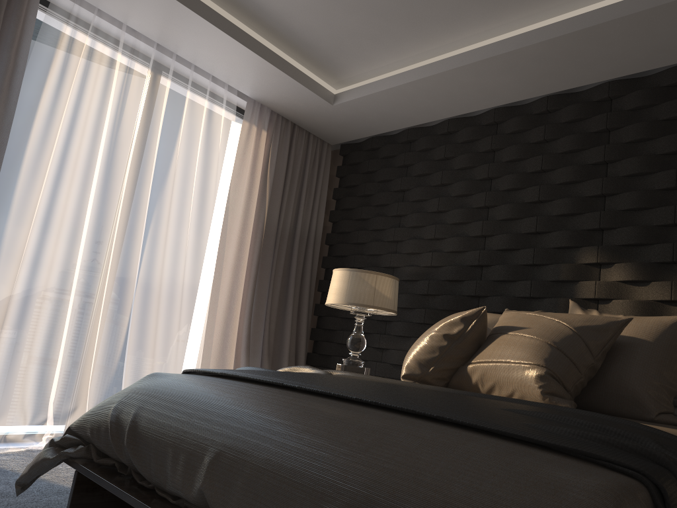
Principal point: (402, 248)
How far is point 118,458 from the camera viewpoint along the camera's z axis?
1.84 m

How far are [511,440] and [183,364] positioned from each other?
324 cm

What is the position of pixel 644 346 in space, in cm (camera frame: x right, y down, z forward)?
(96, 39, 232)

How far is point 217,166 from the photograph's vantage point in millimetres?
4128

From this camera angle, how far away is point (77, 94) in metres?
3.37

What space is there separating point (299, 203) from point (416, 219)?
44.7 inches

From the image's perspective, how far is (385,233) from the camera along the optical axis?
4.46 metres

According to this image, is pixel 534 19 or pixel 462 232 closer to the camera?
pixel 534 19

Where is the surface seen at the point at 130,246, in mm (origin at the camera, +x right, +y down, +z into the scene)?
(-1680, -11, 3594)

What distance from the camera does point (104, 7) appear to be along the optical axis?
133 inches

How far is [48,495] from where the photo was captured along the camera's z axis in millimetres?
2383

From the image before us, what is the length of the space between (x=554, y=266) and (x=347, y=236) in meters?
1.92

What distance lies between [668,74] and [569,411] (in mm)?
2273

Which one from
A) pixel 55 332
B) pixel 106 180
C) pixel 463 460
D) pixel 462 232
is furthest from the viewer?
pixel 462 232

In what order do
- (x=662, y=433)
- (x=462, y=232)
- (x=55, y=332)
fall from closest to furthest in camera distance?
1. (x=662, y=433)
2. (x=55, y=332)
3. (x=462, y=232)

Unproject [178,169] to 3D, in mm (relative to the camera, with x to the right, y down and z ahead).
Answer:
(-1509, -530, 3925)

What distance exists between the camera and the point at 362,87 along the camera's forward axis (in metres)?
4.11

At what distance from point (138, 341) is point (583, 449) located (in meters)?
3.25

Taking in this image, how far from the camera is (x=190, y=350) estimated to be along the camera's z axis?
3991mm

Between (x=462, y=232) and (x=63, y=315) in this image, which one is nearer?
(x=63, y=315)

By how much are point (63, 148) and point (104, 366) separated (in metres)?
1.30

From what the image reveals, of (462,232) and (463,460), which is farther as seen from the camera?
(462,232)

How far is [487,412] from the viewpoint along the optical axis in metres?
1.45
